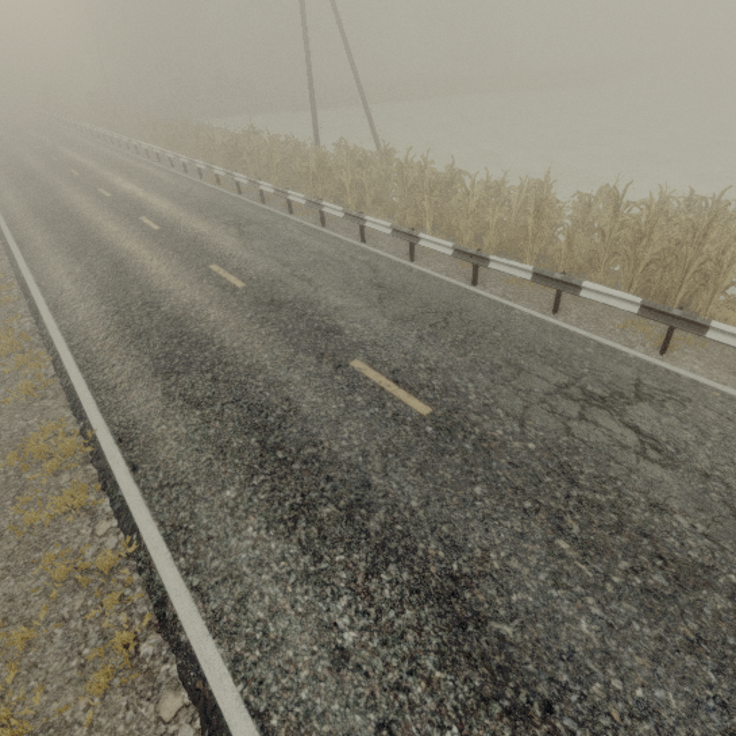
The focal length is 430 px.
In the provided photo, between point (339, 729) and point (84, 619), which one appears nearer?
point (339, 729)

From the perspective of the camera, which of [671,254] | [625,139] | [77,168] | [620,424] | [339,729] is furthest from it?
[625,139]

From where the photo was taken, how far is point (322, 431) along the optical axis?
6.10 meters

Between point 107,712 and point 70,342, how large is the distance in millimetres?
6911

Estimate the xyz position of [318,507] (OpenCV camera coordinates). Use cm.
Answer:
(-58, 162, 517)

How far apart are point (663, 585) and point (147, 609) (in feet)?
16.7

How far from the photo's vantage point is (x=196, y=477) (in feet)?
18.8

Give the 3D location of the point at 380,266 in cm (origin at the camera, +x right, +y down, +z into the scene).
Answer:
(31, -250, 1051)

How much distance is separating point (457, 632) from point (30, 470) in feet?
20.0

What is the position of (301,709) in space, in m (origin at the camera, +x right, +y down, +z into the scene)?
(-0.54, 2.81, 3.71)

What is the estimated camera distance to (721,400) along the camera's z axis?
6089 mm

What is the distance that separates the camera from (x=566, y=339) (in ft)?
24.8

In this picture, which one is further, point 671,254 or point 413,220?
point 413,220

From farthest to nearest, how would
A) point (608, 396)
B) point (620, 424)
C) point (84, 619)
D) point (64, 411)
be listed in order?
point (64, 411) > point (608, 396) > point (620, 424) > point (84, 619)

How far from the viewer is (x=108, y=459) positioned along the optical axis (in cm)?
618

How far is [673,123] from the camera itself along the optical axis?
27.8m

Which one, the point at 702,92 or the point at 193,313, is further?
the point at 702,92

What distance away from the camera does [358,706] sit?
3670mm

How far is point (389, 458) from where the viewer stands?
18.4 feet

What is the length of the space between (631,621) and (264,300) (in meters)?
8.03

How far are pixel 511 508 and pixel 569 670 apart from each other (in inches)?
61.0
